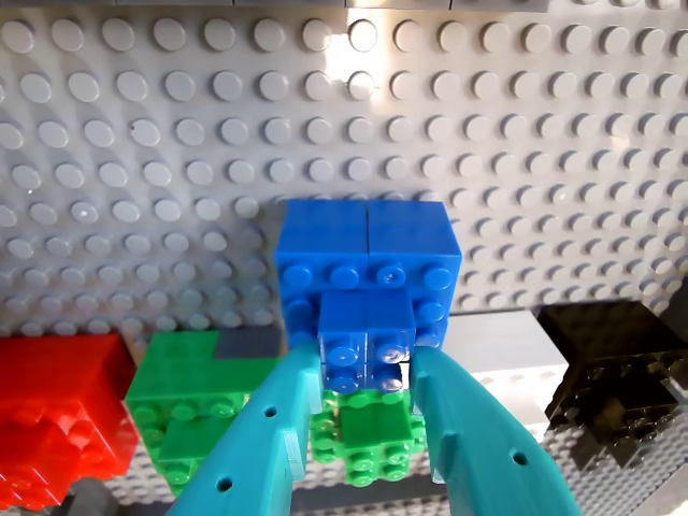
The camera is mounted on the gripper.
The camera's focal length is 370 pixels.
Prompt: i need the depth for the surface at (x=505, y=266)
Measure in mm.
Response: 93 millimeters

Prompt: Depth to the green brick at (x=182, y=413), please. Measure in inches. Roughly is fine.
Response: 3 inches

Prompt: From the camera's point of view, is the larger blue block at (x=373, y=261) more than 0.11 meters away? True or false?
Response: false

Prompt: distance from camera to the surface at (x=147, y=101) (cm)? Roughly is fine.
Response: 6 centimeters

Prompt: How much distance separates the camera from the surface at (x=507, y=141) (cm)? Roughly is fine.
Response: 8 centimeters

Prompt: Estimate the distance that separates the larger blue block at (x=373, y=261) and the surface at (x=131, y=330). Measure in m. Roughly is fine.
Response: 0.06 meters

